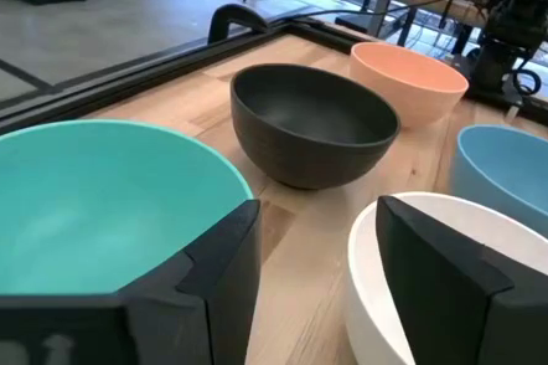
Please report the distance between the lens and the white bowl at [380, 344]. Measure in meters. 0.170 m
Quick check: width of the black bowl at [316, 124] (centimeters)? 13.9 cm
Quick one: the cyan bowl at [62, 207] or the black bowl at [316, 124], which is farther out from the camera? the black bowl
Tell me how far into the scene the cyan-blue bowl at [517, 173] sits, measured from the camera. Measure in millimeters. 399 mm
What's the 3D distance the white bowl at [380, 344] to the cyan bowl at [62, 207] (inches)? 7.4 in
